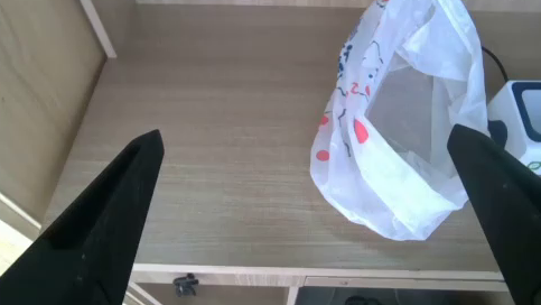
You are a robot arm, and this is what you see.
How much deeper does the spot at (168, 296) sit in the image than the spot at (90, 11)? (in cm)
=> 30.3 centimeters
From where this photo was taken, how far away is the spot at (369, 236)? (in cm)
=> 42.1 centimeters
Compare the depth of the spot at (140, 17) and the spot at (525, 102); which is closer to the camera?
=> the spot at (525, 102)
